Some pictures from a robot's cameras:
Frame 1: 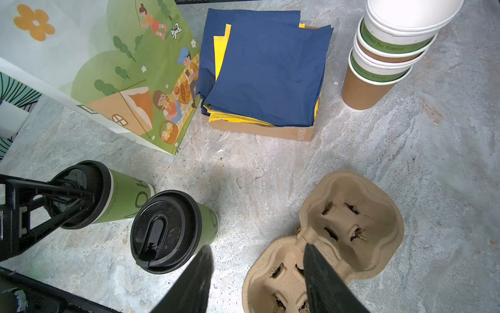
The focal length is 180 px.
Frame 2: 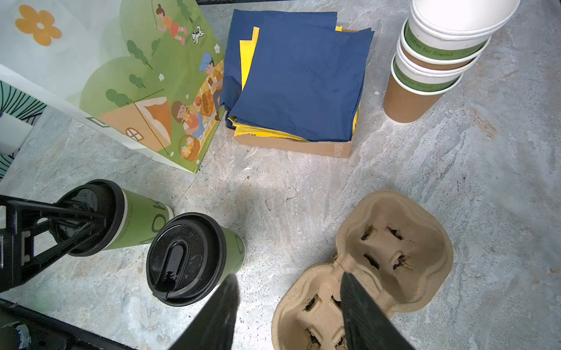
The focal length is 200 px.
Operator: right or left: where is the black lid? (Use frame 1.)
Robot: left
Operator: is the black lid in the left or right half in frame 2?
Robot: left
